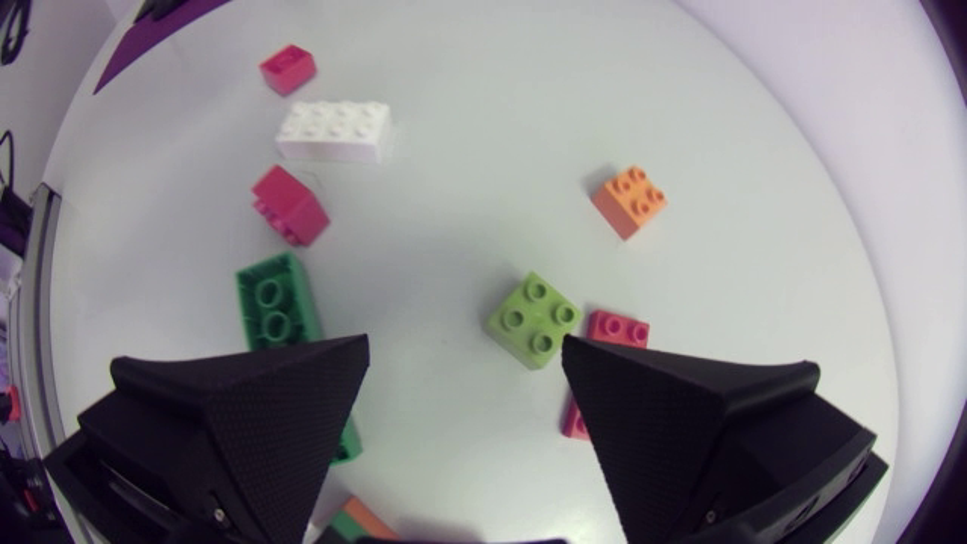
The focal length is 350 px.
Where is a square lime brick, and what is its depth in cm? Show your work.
Pixel: (529, 325)
Edges: (509, 350), (558, 293)
Apparent size = sqrt((558 - 509)**2 + (350 - 293)**2) = 75 px
Real size ~ 3.3 cm
Distance = focal length * real size / apparent size = 350 * 3.3 / 75 = 15.4 cm
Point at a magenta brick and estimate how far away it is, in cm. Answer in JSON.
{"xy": [287, 204], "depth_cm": 14.0}
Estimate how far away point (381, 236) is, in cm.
17.2
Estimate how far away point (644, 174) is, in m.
0.177
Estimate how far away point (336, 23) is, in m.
0.248
